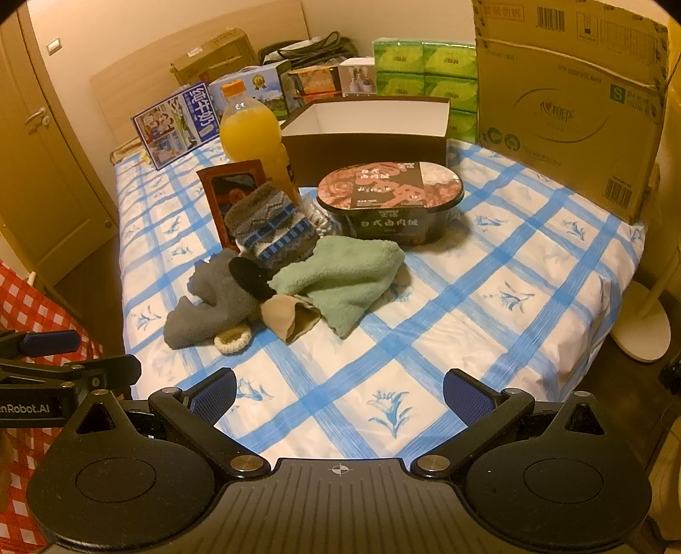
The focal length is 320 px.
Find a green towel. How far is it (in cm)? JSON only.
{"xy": [346, 274], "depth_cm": 38.2}
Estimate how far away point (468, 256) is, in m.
0.430
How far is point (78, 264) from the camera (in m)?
1.561
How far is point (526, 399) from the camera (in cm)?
7.9
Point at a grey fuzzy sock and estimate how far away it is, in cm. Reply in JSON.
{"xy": [228, 304], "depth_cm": 38.3}
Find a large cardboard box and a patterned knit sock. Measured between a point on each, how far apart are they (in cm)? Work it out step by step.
Large cardboard box: at (228, 53), depth ≈ 122.0 cm
Patterned knit sock: at (266, 222), depth ≈ 41.6 cm
Gap in the image plane ≈ 123.7 cm
Depth gap = 122.0 − 41.6 = 80.4 cm
Distance = √(gap in the image plane² + depth gap²) = √(123.7² + 80.4²) = 147.5 cm
